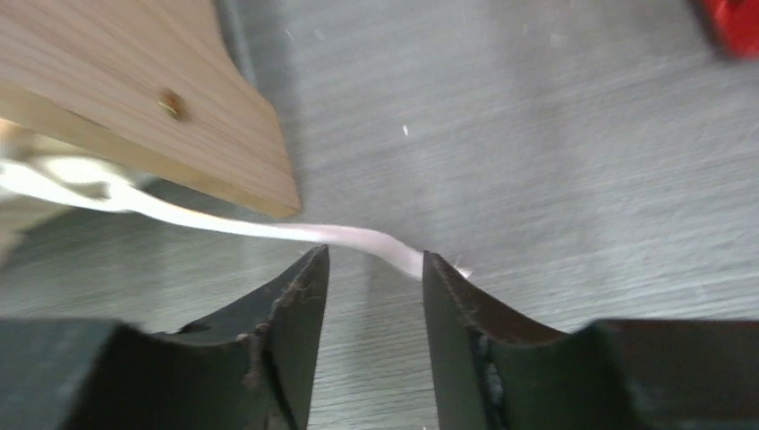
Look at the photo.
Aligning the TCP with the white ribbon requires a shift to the left.
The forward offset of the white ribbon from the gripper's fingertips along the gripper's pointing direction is 0.008 metres.
